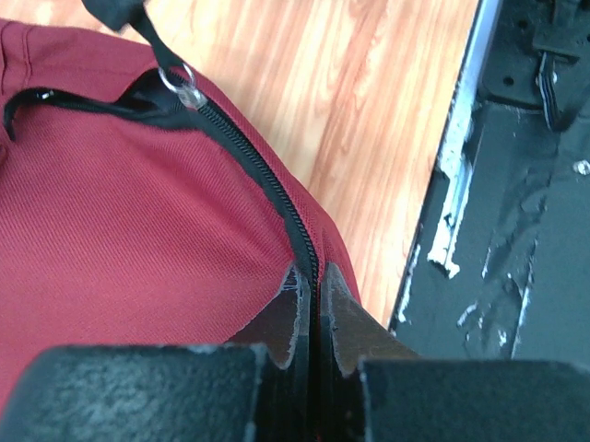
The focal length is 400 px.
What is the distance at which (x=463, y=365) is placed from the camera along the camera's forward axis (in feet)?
0.108

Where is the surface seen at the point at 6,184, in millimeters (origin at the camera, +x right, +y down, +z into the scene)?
(-118, -15, 170)

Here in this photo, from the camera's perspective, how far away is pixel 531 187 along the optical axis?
0.216 metres

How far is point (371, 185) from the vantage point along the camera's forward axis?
9.20 inches

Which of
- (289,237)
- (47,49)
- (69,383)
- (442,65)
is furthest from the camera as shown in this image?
(442,65)

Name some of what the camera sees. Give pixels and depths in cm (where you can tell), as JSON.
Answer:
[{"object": "metal slider", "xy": [183, 89]}, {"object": "black base rail", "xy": [559, 212], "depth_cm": 20.9}]

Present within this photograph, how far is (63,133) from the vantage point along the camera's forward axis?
187 mm

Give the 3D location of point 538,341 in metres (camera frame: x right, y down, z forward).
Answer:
(0.126, 0.062, 0.196)

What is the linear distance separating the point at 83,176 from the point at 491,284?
0.206 m

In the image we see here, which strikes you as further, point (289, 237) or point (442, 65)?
point (442, 65)

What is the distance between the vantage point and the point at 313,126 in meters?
0.248

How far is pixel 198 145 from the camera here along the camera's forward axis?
178mm

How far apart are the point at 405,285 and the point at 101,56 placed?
0.197 metres

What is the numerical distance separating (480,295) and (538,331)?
1.32 inches

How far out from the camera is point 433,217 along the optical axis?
22.3 centimetres

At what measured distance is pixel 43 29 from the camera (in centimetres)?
21.1

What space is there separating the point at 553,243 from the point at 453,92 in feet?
0.350

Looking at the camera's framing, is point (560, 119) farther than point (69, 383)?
Yes
